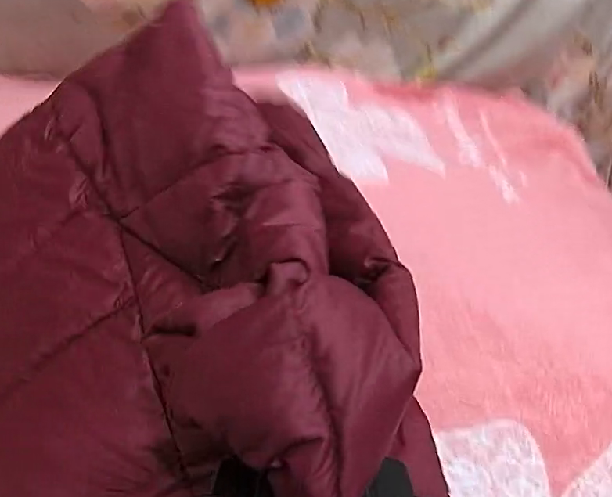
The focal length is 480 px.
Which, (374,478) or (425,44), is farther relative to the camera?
(425,44)

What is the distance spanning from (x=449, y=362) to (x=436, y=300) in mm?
71

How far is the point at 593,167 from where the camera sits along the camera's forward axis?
2.623ft

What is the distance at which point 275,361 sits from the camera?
81 mm

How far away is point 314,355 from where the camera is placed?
0.083 metres

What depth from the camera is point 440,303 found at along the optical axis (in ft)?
1.318

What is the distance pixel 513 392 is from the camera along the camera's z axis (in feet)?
1.097

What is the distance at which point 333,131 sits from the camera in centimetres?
62.9

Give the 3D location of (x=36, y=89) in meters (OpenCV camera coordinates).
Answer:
(-0.380, -0.233, 0.581)

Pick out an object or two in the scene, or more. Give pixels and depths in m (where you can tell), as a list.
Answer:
- pink blanket (588, 285): 0.495 m
- maroon puffer jacket (157, 285)

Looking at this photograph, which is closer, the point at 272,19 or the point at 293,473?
the point at 293,473

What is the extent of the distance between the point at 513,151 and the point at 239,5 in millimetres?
491

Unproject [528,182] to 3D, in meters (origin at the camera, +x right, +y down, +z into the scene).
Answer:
(0.338, -0.106, 0.676)

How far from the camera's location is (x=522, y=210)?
59.7cm

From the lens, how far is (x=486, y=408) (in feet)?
1.038

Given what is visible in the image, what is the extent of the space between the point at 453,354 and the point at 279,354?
306 millimetres

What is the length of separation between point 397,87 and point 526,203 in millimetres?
301

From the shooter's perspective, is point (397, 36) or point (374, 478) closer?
point (374, 478)
